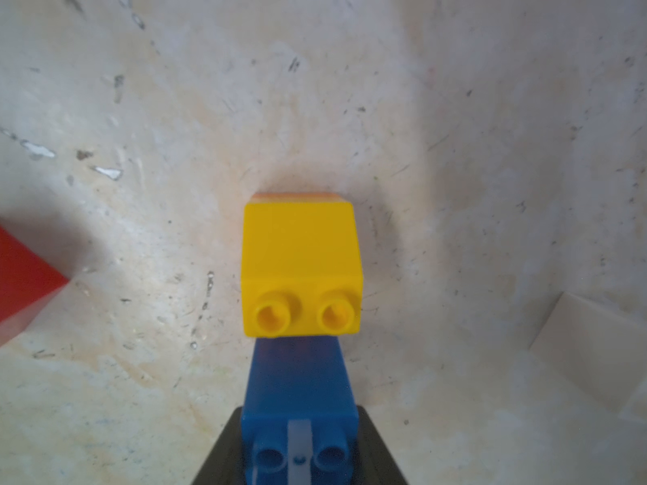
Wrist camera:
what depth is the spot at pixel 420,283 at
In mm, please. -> Around 114 mm.
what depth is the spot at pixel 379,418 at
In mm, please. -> Around 134 mm.
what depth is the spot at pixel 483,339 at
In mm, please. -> Around 128 mm.
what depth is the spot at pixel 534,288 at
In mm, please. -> Around 124 mm.
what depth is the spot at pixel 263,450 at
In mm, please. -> Around 67 mm.
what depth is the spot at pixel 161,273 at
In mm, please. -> Around 95 mm.
